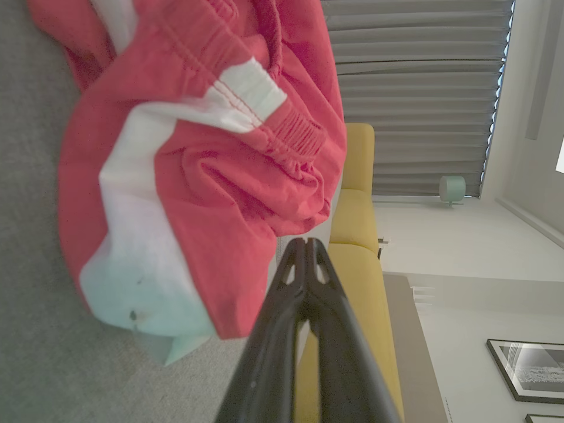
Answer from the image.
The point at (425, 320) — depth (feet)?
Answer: About 6.1 feet.
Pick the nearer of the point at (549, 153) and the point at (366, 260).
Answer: The point at (366, 260) is nearer the lens.
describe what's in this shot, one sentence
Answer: A crumpled red and white garment lies on a grey surface in front of a dark gripper, with yellow seating, a grey window covering and framed pictures on a white wall behind it.
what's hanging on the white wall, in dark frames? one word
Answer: Pictures
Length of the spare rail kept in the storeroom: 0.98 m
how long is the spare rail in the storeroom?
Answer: The spare rail is 0.98 m long.
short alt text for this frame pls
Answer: Red and white garment near gripper
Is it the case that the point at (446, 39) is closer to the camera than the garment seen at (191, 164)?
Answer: No
